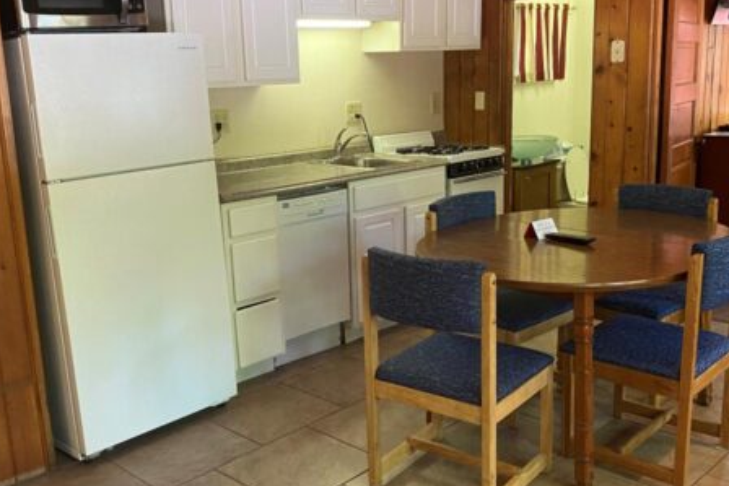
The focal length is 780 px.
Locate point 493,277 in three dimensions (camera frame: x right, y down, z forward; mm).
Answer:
(366, 97, 2185)

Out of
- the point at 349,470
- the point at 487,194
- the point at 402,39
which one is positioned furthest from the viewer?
the point at 402,39

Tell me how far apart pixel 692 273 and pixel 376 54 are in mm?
2822

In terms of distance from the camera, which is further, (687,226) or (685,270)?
(687,226)

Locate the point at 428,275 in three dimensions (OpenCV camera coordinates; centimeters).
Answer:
(19, 9, 223)

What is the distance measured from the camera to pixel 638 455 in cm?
282

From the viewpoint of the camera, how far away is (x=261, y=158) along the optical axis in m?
4.18

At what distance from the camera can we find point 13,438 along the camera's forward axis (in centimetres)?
286

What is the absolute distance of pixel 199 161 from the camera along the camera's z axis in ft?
10.1

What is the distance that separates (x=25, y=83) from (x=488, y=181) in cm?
273

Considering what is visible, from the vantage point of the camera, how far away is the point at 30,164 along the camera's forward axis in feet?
9.16

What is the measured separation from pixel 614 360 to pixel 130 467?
1800 mm

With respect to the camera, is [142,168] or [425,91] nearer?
[142,168]

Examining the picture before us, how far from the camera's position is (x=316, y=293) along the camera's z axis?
3821 millimetres

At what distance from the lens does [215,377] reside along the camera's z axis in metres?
3.29

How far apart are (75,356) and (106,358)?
12 cm

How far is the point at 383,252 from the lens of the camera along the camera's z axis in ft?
7.66

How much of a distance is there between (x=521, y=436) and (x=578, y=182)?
441 centimetres

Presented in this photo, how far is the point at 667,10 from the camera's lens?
433 cm

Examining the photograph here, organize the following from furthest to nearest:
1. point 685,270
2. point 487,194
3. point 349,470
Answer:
point 487,194
point 349,470
point 685,270

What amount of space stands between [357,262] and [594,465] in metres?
1.64

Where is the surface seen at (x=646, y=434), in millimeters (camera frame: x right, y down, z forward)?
(1057, 720, 2860)
